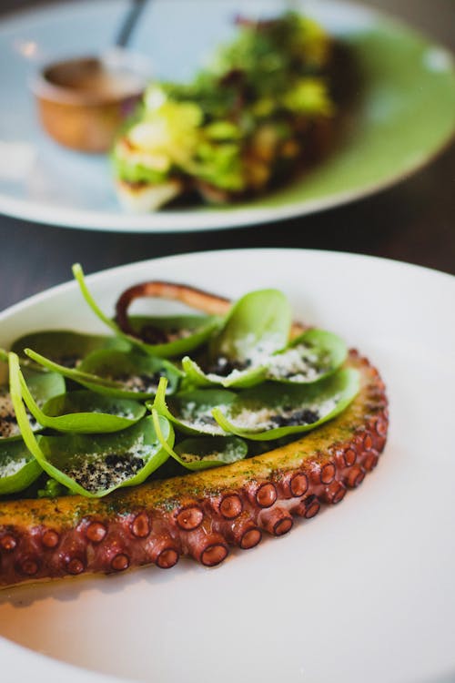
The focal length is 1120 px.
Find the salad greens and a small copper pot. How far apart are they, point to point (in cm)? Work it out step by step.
Salad greens: pixel (232, 116), depth: about 62.7 cm
Small copper pot: pixel (85, 101), depth: about 64.1 cm
Difference in the image plane: about 8.4 cm
Depth difference = 64.1 - 62.7 = 1.4 cm
Distance = sqrt(difference in the image plane^2 + depth difference^2) = sqrt(8.4^2 + 1.4^2) = 8.5 cm
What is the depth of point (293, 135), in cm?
63.1
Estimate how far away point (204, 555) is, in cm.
39.7
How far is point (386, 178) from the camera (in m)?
0.553
